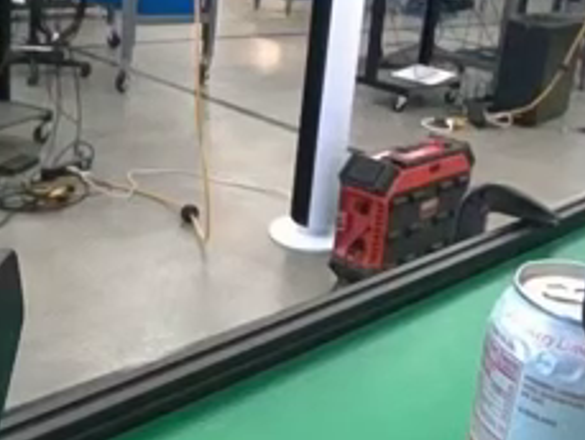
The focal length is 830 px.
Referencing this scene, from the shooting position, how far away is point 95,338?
185.4 cm

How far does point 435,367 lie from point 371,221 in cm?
168.9

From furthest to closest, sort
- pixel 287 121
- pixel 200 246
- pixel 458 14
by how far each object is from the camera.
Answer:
pixel 458 14, pixel 287 121, pixel 200 246

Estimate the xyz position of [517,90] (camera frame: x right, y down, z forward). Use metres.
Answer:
(0.962, -0.562, 3.610)

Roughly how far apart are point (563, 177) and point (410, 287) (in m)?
2.64

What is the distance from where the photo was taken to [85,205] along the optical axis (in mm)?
2533

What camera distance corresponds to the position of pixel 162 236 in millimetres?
2365

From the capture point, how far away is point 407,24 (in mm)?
4426

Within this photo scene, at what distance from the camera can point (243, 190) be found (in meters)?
2.76

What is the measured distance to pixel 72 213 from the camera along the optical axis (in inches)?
97.03

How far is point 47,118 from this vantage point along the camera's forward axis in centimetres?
313.3

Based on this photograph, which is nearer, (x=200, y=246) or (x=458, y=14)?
(x=200, y=246)

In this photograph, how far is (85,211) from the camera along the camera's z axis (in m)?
2.49

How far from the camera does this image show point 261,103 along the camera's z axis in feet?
12.33

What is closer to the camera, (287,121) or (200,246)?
(200,246)

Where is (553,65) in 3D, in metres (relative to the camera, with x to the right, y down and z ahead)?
(1.102, -0.663, 3.558)

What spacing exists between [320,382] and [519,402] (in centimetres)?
18.3

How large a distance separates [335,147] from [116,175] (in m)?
0.81

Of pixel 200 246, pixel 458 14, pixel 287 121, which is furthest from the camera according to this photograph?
pixel 458 14

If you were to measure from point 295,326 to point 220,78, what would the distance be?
3.71 metres

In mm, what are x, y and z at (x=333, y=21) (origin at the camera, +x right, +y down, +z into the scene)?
(111, -555, 2287)

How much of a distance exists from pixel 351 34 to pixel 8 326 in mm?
2296
